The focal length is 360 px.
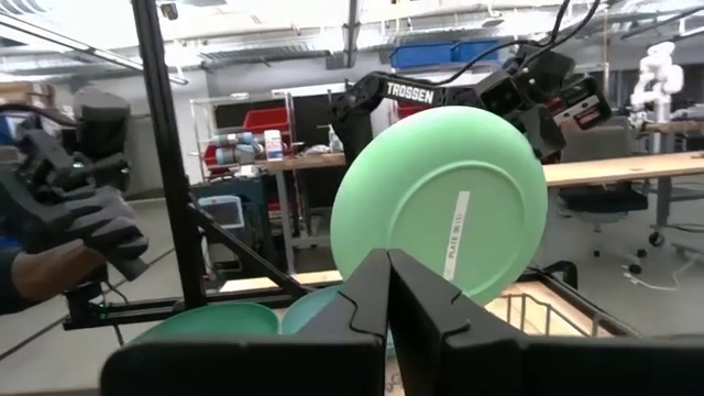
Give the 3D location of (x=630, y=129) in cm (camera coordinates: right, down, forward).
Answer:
(229.2, -58.4, 291.1)

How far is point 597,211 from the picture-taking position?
2.533 m

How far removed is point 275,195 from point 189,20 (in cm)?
295.5

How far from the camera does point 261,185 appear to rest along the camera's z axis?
103.49 inches

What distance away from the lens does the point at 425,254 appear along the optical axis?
1.164 ft

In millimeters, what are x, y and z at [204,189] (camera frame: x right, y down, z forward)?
(-1061, -70, 2497)

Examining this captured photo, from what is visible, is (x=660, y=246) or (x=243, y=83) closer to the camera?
(x=660, y=246)

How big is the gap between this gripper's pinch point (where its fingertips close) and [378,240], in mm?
229

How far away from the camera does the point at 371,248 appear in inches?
13.33

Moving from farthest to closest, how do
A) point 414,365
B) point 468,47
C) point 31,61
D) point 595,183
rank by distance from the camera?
point 31,61 → point 468,47 → point 595,183 → point 414,365

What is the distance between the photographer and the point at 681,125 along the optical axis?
2.817 meters

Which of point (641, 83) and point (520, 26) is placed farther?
point (520, 26)

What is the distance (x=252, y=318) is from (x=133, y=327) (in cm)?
31.0

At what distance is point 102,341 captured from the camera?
2.305 m

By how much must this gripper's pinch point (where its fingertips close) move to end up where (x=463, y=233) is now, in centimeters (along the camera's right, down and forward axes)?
(10.0, 1.6, 24.8)

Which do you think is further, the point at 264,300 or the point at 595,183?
the point at 595,183

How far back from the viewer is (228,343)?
34 millimetres

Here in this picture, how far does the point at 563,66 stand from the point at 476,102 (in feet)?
0.367

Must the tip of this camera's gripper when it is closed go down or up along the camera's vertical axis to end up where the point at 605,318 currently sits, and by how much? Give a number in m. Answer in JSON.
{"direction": "down", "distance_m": 0.170}

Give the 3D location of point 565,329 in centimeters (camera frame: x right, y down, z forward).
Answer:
(34.3, 21.0, 56.9)

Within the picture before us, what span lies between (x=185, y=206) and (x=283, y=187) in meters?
2.050

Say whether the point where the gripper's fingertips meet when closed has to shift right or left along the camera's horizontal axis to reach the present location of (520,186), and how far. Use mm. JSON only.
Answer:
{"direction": "right", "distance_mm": 156}

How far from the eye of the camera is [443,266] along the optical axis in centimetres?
36.2

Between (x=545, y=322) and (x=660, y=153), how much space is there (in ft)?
10.728

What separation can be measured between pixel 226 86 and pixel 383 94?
5008 mm

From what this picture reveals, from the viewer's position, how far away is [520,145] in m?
0.352

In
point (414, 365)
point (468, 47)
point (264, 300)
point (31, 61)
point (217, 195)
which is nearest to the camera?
point (414, 365)
